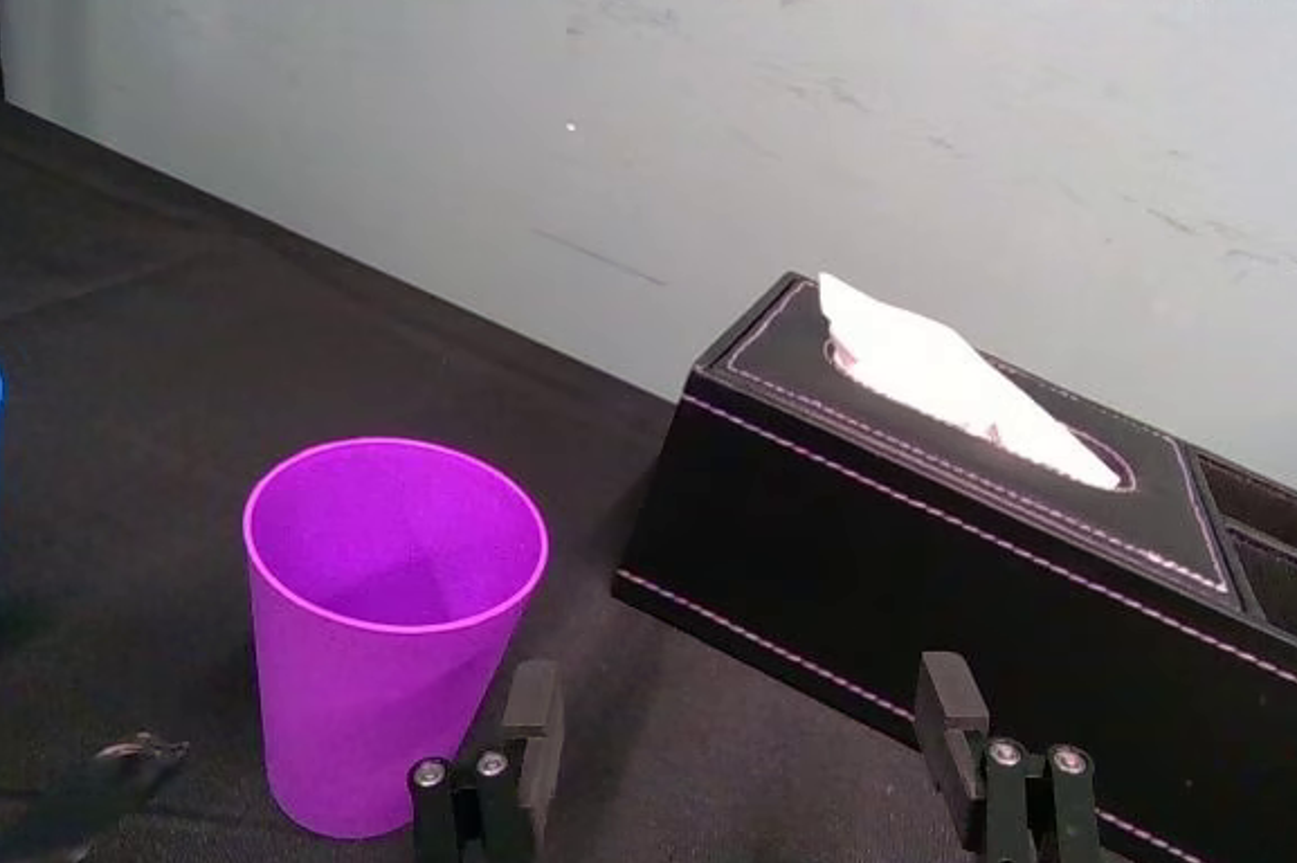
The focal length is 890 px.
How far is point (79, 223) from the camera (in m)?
0.418
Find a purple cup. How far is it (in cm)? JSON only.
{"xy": [396, 551], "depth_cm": 22.9}
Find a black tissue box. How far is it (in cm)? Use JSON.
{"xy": [1185, 623], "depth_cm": 24.4}
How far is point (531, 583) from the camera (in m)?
0.188
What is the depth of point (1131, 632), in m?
0.251
